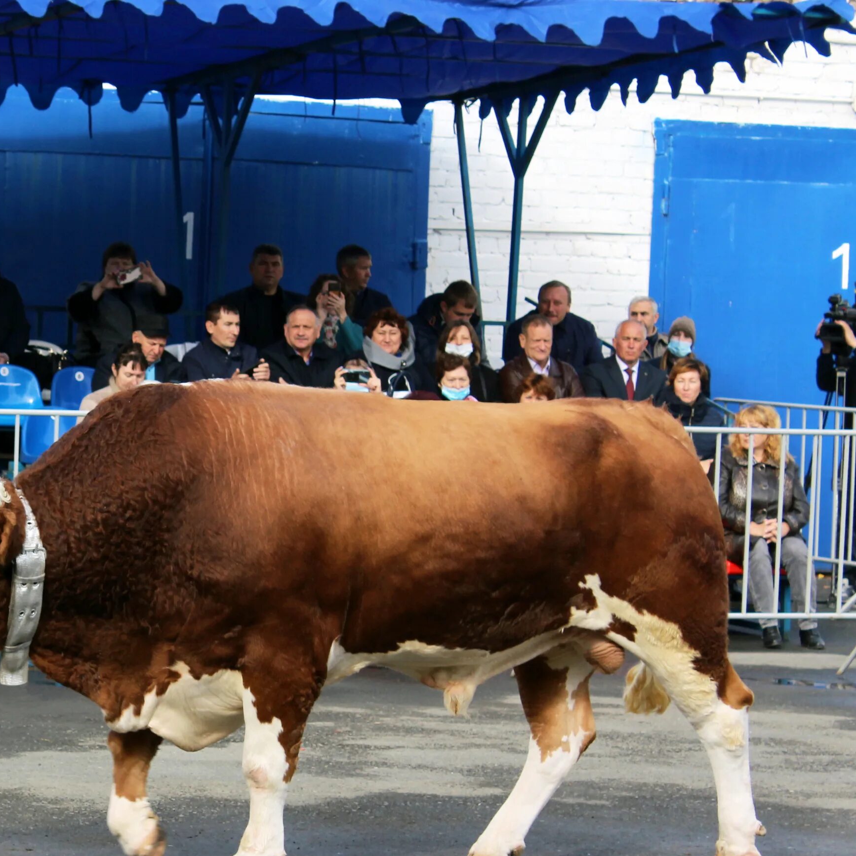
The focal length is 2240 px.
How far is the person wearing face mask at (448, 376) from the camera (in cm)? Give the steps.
Opposite edges: (409, 396), (475, 396)
Actual size ~ 37.9 cm
Size in the image = 475 - 409 = 66 px
Distance = focal length * actual size / size in the image = 2240 * 37.9 / 66 = 1286.3 cm
